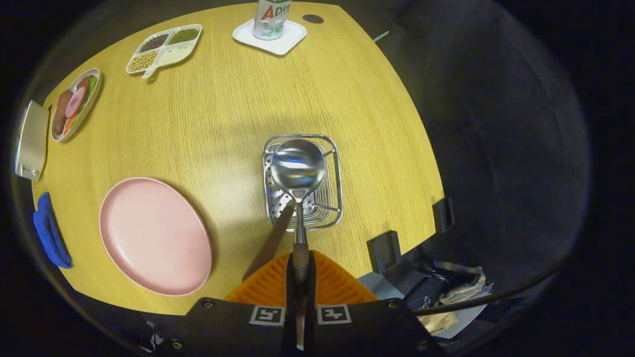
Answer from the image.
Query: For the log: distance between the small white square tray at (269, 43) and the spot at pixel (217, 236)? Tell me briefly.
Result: Just about 15.7 in.
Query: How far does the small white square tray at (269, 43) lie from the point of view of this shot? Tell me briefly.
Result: Depth: 11.4 in.
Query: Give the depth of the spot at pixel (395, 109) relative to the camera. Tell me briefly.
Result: It's 14.0 in away.
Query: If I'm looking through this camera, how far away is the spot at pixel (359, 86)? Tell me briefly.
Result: Roughly 13.2 in.
